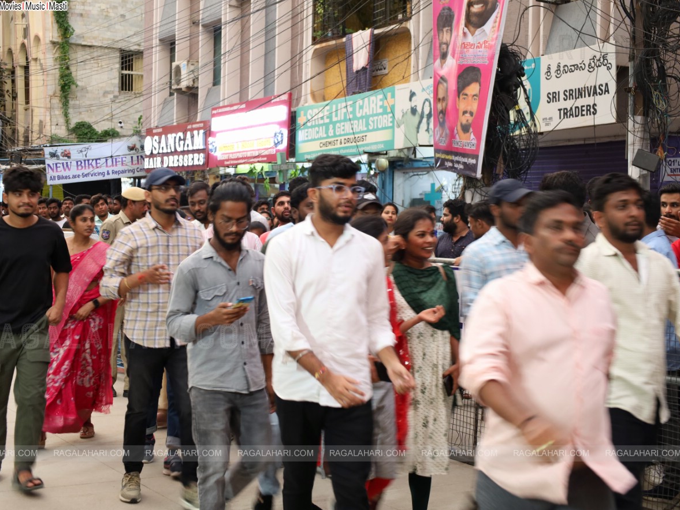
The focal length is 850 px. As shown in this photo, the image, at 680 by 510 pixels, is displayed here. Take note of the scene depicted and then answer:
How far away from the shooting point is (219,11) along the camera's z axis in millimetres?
23325

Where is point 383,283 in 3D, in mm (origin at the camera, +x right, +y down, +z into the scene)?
(210, 137, 4099)

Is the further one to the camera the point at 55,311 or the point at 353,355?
the point at 55,311

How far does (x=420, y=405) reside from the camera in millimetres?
4721

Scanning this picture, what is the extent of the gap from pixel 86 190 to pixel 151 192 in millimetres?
26191

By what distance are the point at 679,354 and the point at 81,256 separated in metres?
4.53

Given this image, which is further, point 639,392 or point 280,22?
point 280,22

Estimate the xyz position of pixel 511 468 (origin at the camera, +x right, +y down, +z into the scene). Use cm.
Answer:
(57, 72, 285)

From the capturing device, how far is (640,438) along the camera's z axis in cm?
378

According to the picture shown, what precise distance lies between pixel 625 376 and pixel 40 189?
3961 mm

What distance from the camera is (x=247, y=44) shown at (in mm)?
22005

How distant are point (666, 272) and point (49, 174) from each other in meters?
20.6

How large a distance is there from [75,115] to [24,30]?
17.3 feet

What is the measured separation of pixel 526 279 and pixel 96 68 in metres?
34.5

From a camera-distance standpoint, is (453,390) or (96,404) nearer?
(453,390)

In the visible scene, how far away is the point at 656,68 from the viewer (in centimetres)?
941

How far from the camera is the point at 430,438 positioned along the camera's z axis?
15.3 ft

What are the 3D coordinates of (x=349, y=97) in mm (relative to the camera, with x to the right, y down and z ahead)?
(164, -2801, 15051)

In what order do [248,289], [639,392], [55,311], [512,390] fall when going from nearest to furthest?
[512,390], [639,392], [248,289], [55,311]

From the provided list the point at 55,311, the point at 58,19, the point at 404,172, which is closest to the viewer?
the point at 55,311

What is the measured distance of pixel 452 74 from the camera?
28.6 ft

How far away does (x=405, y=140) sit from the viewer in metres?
13.9

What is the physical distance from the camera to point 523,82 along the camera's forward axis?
11430mm
